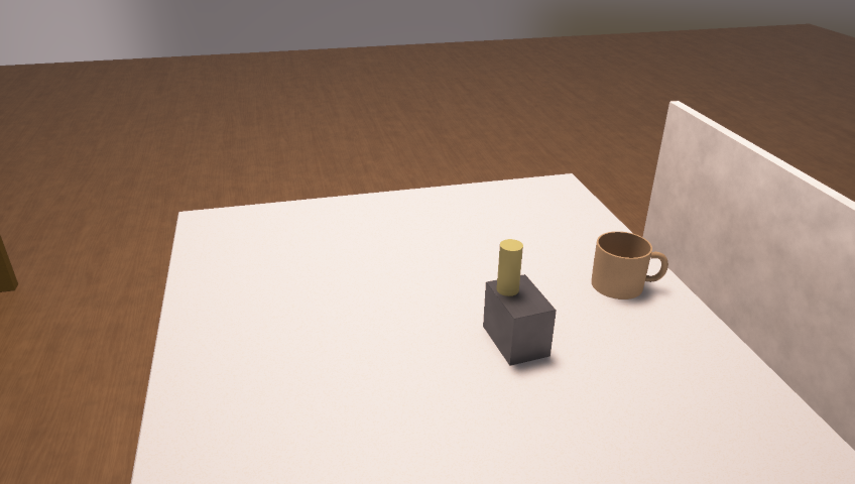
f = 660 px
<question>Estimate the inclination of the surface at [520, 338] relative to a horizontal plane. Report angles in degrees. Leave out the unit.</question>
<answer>90</answer>
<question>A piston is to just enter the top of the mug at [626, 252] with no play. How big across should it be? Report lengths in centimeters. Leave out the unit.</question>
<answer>7.6</answer>
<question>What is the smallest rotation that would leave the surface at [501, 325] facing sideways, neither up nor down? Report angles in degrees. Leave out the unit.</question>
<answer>0</answer>
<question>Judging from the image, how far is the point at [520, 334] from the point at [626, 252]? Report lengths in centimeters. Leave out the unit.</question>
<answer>29.2</answer>
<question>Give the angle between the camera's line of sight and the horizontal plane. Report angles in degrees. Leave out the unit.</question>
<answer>30</answer>
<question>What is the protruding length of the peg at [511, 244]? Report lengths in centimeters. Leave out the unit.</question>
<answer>6.9</answer>
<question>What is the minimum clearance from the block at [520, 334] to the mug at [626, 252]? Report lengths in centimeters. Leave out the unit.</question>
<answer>14.1</answer>
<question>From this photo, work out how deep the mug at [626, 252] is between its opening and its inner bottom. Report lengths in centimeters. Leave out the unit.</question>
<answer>6.7</answer>
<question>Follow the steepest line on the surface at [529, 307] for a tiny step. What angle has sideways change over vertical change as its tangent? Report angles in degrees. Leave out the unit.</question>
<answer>90</answer>
